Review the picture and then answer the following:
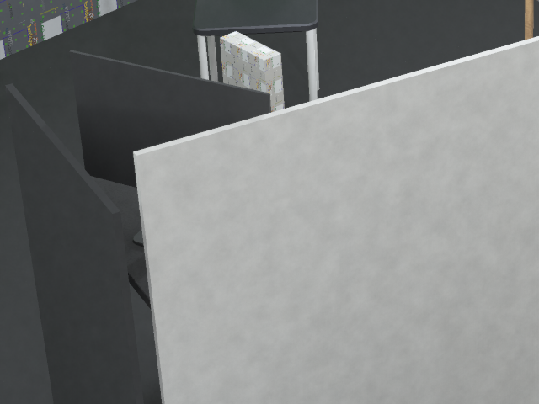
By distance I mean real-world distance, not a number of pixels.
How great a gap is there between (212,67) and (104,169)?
225.7cm

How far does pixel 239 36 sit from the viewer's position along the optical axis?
4.918m

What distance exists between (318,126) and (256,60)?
0.568 metres

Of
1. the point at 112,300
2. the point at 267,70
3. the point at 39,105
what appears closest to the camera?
the point at 112,300

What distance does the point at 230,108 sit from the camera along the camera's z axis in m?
4.318

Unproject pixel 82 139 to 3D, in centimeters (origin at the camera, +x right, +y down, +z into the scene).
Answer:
(-47.3, -15.9, 462.5)

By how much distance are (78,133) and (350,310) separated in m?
2.349

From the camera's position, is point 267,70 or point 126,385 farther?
point 267,70

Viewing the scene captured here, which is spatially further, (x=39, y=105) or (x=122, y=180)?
(x=39, y=105)

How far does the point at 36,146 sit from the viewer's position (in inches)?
181.80

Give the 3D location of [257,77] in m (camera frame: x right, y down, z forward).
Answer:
(-0.032, -0.332, 4.842)

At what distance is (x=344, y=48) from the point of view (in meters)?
7.177

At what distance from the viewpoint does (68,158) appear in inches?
172.75

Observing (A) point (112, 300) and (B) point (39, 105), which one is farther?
(B) point (39, 105)

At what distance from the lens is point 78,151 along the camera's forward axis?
259.55 inches

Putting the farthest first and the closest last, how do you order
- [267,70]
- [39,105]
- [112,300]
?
[39,105] > [267,70] > [112,300]

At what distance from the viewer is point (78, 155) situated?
6.566m

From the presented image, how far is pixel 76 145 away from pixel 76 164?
2.287 meters

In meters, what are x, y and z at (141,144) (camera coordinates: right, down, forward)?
(-0.319, -0.143, 4.527)

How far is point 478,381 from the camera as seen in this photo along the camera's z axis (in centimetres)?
492.5

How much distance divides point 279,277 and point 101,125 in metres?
0.593

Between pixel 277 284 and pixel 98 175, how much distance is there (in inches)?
22.33

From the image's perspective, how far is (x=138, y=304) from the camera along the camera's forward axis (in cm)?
571.4
